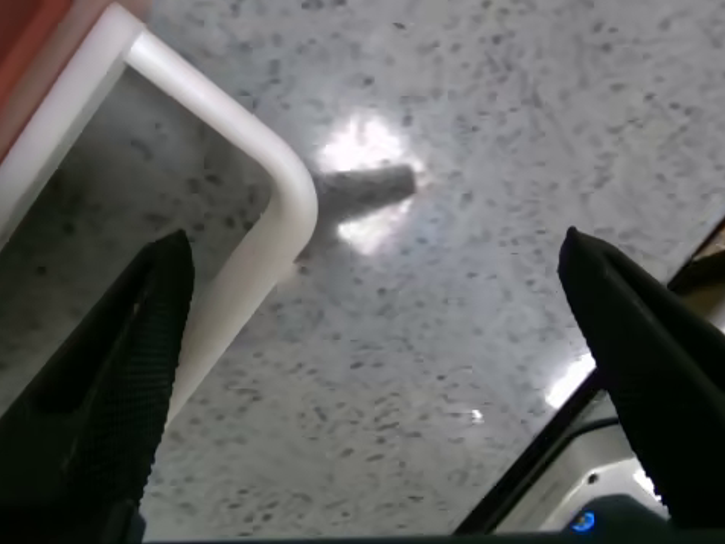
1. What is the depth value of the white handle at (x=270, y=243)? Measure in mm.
It's about 105 millimetres away.
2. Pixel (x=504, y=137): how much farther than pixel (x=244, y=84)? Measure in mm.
Roughly 33 millimetres farther from the camera.
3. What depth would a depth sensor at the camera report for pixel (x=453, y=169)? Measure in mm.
160 millimetres from the camera.
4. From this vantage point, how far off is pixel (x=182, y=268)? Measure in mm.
Pixel (x=182, y=268) sits about 110 millimetres away.
